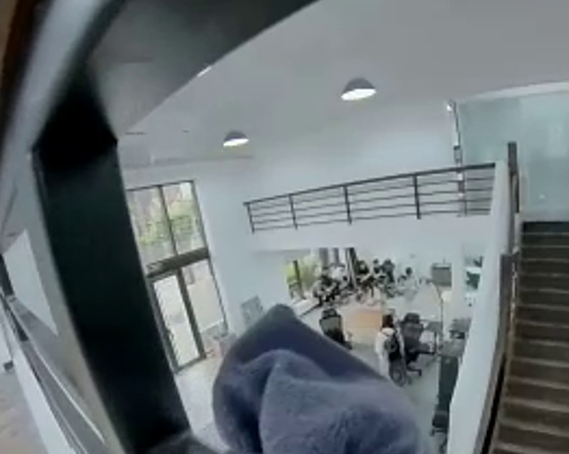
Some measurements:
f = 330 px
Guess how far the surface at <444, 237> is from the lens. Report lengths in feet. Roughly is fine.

20

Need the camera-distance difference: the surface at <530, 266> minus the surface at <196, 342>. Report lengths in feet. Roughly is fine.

-13

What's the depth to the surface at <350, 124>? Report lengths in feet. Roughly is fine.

24

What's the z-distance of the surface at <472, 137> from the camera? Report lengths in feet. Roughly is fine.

22

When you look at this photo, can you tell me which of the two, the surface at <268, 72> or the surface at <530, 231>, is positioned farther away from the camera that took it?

surface at <268, 72>

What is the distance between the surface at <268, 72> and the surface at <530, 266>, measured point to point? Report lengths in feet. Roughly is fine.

19

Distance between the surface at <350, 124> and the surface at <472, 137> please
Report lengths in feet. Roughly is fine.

9

